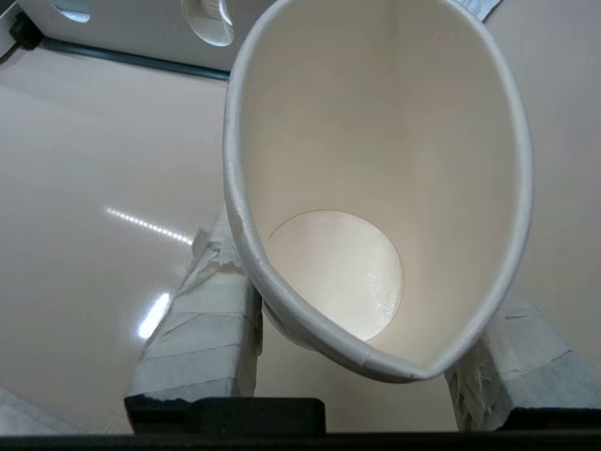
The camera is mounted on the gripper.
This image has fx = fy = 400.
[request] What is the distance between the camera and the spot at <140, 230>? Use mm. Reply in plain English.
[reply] Approximately 313 mm.
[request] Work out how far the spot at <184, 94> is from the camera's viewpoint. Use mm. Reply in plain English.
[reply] About 369 mm.
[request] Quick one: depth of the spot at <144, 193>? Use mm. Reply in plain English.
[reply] I'd estimate 328 mm.
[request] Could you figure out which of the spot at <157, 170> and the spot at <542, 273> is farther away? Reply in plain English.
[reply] The spot at <157, 170> is the farther one.
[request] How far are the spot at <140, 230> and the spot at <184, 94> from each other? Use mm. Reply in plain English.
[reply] I'd say 136 mm.
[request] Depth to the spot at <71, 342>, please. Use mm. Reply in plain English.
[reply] The depth is 281 mm.
